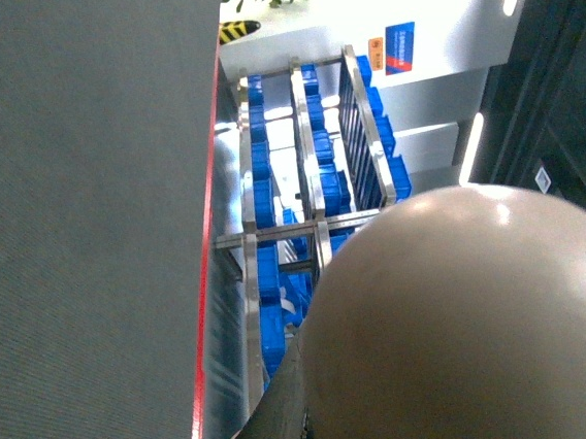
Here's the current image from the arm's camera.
farther object (point (135, 67) | point (130, 209)):
point (135, 67)
point (122, 325) z-depth (inches):
13.1
point (132, 205) depth (from camera) (inches):
15.5
point (73, 10) depth (from camera) (inches):
13.9
point (154, 87) distance to camera (inches):
20.0
estimated depth of point (188, 112) (inches):
24.9
